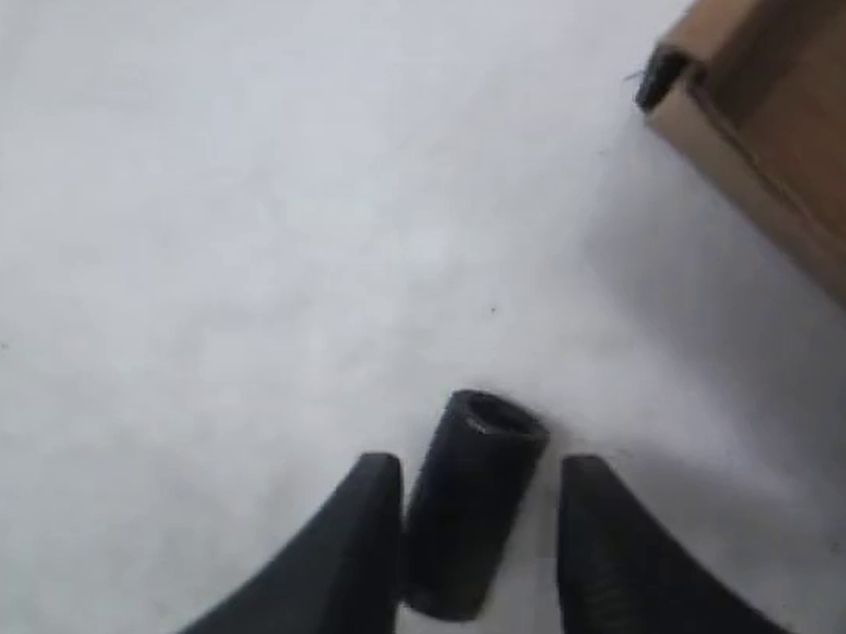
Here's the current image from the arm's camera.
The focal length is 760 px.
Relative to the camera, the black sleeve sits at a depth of 11.8 cm.
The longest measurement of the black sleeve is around 3.6 cm.
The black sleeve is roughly 1.7 cm across.
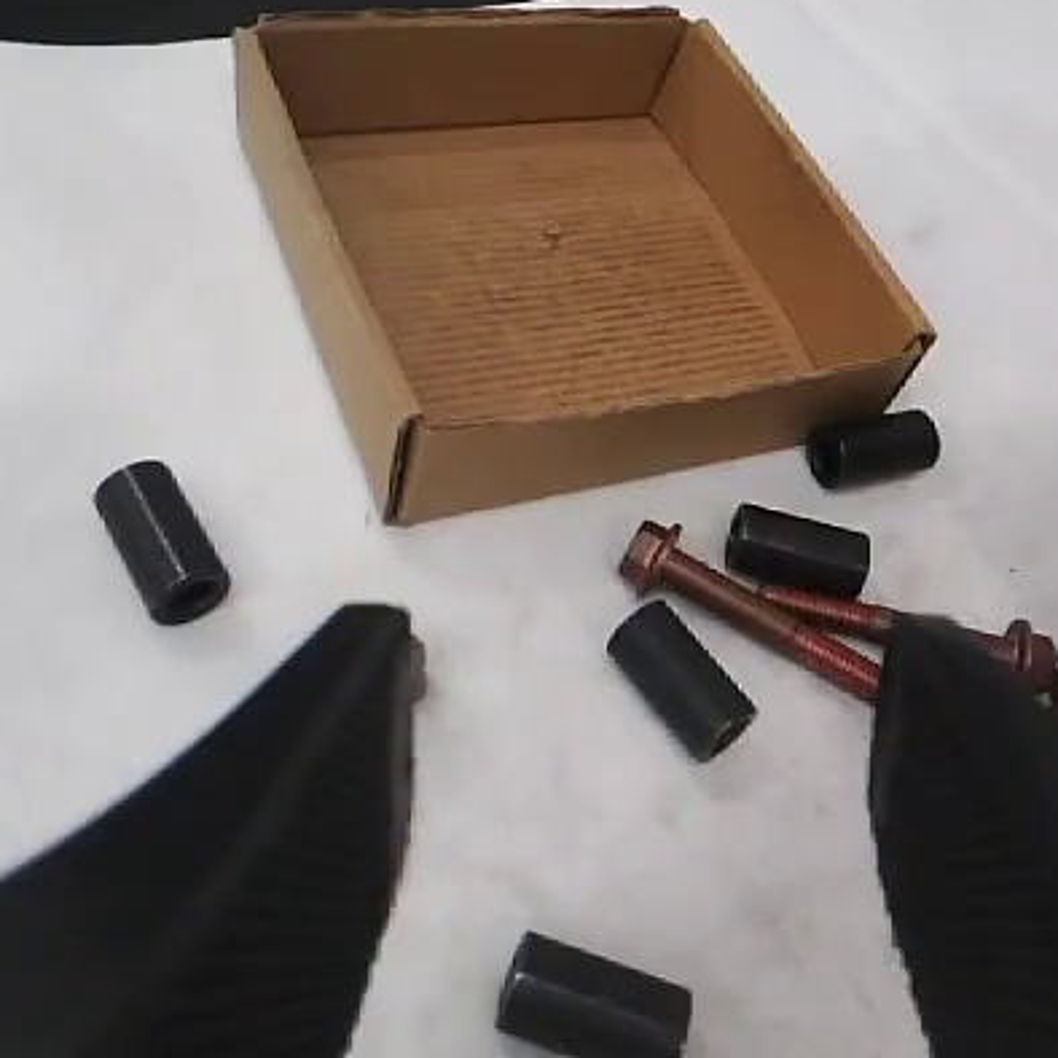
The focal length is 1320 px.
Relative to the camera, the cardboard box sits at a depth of 32.7 cm.
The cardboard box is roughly 15.9 cm across.
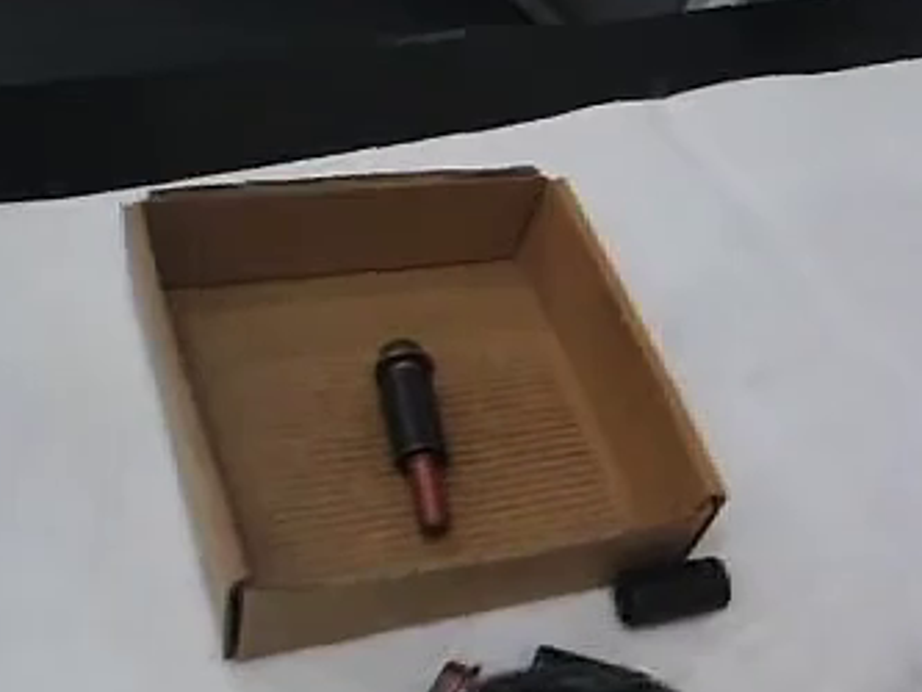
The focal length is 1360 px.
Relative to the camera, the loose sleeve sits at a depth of 42.8 cm.
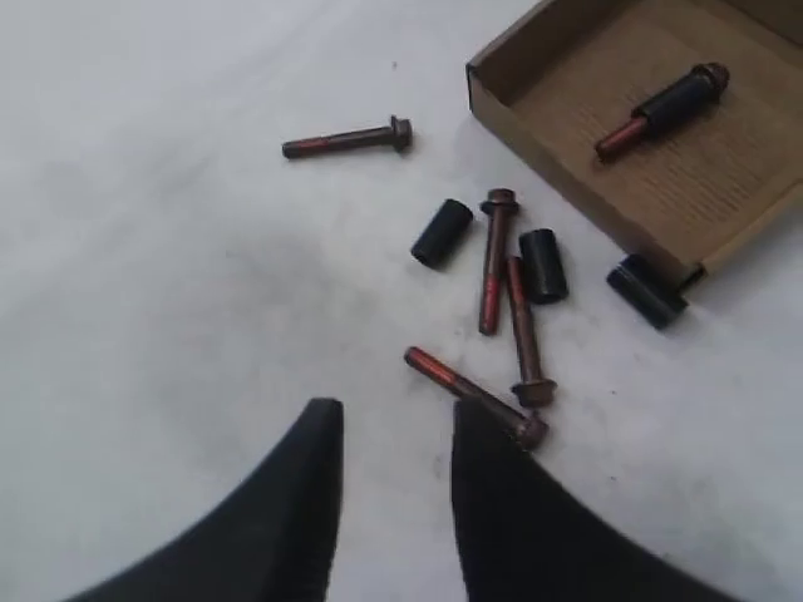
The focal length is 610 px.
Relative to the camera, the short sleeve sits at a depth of 30.6 cm.
